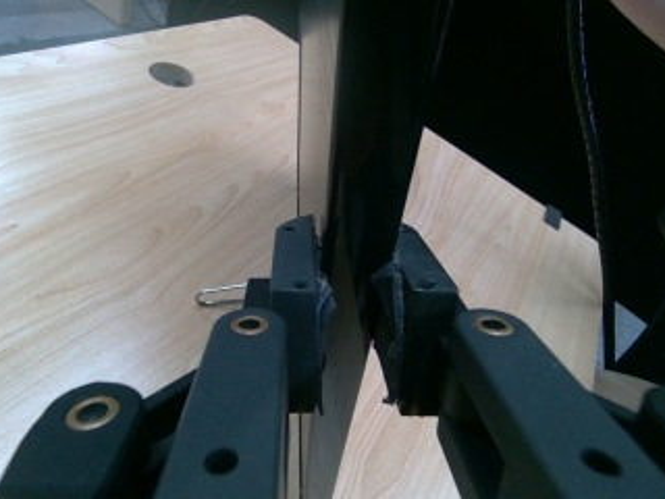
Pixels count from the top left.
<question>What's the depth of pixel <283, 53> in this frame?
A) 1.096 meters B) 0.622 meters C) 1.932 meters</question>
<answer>B</answer>
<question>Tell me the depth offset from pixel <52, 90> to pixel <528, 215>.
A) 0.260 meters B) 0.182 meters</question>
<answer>B</answer>
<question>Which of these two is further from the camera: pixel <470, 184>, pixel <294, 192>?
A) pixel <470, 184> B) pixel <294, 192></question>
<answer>A</answer>
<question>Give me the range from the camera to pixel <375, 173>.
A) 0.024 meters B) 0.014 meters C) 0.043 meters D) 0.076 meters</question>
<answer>D</answer>
